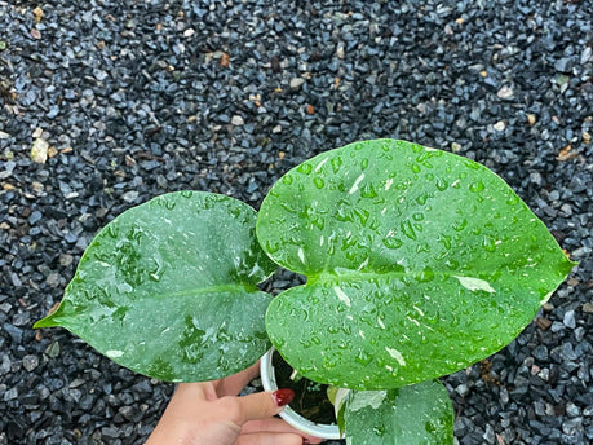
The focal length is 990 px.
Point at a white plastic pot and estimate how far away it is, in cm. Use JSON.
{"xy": [290, 412], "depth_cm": 94.0}
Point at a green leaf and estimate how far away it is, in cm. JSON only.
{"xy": [401, 264], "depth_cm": 73.2}
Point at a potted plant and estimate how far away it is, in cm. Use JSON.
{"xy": [354, 307], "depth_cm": 73.4}
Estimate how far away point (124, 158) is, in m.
1.219
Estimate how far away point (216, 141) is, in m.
1.237
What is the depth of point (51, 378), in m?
1.087
